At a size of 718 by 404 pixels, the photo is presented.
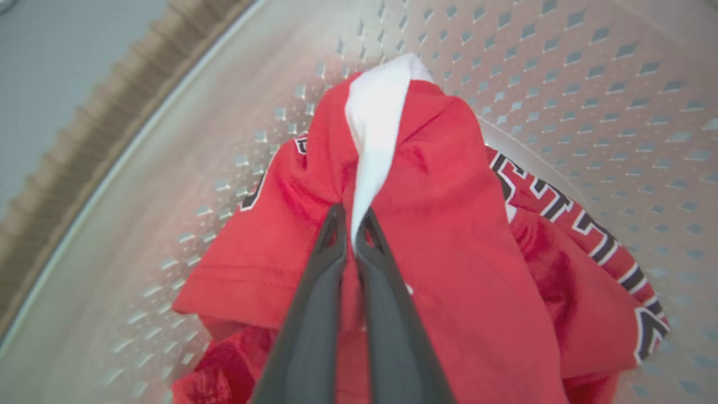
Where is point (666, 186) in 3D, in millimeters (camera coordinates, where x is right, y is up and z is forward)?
(156, 4, 132)

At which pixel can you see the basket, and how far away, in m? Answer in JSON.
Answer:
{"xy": [560, 84], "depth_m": 0.135}

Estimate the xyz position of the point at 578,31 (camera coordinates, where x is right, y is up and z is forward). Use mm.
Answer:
(93, 69, 112)

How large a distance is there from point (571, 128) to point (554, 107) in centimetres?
1.6

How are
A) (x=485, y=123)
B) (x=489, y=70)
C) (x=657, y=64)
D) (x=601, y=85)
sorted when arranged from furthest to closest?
(x=485, y=123), (x=489, y=70), (x=601, y=85), (x=657, y=64)

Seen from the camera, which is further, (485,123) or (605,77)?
(485,123)

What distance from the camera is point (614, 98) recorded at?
12.4 centimetres

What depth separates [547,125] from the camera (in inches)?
6.22

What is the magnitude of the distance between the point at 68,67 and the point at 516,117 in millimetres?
356

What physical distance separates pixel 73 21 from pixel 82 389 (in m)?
0.307

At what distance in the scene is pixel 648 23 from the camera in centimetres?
9.5

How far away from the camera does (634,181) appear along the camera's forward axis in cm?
14.4

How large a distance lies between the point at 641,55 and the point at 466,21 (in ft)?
0.238

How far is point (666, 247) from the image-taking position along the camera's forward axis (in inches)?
5.34

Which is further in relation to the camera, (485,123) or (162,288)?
(485,123)

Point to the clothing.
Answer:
(449, 235)

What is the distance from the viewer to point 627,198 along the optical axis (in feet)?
0.495

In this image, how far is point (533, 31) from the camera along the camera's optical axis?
0.399ft

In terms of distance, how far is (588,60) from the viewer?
0.391 ft
